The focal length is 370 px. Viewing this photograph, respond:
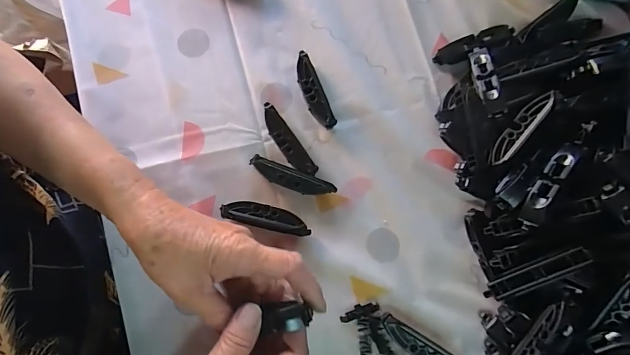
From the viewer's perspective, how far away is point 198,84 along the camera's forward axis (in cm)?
35.6

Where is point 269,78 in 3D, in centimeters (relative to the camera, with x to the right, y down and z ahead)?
(-4.7, -10.0, 37.3)

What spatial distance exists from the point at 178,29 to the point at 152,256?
0.794 ft

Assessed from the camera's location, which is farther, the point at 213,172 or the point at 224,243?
the point at 213,172

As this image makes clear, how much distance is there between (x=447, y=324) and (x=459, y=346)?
0.020m

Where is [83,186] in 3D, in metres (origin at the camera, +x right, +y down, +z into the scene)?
(-0.169, 0.006, 0.253)

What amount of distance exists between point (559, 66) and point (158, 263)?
0.370m

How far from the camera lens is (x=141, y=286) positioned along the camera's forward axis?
32.1 centimetres

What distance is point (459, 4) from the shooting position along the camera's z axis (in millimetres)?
411

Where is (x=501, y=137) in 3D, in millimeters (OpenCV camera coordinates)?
(159, -35, 343)

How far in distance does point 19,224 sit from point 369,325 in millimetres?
300

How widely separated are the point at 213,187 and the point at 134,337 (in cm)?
15.1

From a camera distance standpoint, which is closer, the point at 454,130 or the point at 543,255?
the point at 543,255

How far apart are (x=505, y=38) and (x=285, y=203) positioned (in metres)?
0.271

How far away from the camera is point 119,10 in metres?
0.363

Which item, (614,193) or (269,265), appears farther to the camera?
(614,193)

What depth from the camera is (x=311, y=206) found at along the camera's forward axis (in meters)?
0.353

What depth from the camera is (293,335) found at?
0.270m

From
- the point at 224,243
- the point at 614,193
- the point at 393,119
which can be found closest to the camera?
the point at 224,243

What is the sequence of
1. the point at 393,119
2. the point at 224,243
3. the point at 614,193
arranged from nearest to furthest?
the point at 224,243
the point at 614,193
the point at 393,119

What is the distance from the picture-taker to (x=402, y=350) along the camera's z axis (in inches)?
13.19

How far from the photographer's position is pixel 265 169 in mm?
339

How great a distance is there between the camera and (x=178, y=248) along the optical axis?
240 millimetres
